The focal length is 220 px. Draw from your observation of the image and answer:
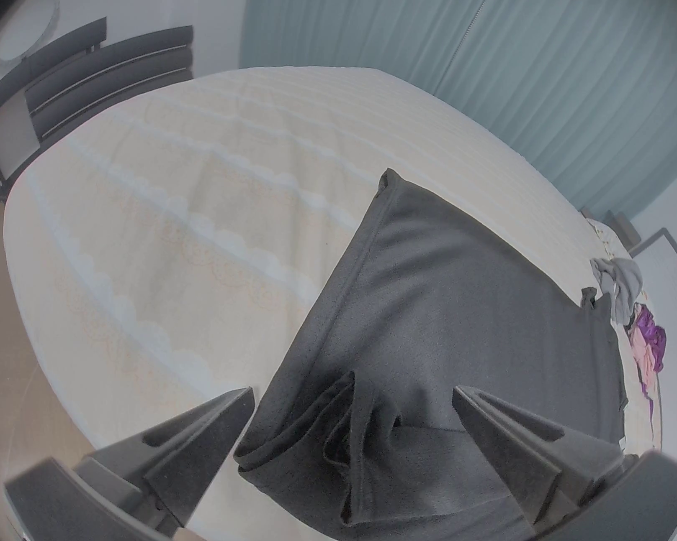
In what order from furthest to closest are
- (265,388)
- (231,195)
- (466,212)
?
1. (466,212)
2. (231,195)
3. (265,388)

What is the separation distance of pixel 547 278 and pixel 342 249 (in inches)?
11.64

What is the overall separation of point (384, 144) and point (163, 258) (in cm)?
29.8

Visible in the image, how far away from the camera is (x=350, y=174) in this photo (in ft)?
0.714

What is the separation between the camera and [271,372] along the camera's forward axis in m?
0.106

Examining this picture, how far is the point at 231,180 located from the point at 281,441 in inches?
7.52

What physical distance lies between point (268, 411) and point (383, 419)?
2.32 inches

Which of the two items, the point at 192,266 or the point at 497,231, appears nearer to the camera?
the point at 192,266

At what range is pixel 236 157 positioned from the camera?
0.621 ft

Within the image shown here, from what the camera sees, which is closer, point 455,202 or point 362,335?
point 362,335

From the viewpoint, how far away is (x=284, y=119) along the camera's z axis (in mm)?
256

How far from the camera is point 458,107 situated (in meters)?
1.072

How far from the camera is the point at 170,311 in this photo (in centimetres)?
10.7

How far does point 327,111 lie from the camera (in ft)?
1.016

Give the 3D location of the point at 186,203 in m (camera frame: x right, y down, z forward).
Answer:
(-0.117, -0.053, 0.147)

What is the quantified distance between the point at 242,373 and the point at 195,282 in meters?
0.062

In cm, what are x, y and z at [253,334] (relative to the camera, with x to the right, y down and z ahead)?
(-4.8, 3.5, 11.4)

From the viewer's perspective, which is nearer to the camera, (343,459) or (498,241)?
(343,459)

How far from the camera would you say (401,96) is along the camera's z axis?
22.16 inches

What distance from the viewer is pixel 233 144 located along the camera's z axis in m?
0.200

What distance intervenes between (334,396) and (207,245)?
12.3 centimetres

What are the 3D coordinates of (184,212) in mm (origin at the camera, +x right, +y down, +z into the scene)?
(-115, -45, 143)

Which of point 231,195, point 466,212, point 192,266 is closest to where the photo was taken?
point 192,266
